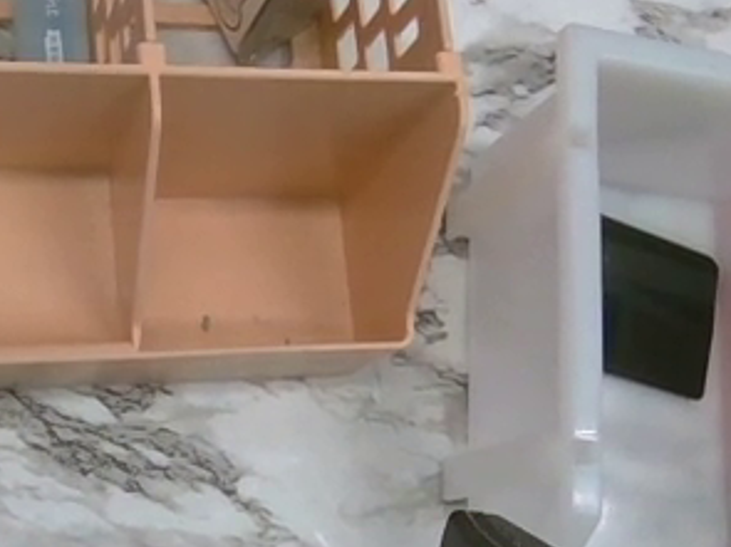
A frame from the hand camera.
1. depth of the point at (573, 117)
320 millimetres.
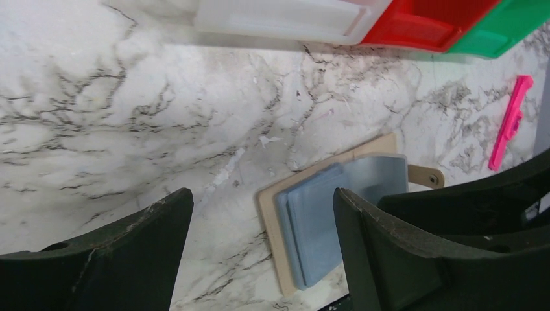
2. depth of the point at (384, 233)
86 millimetres.
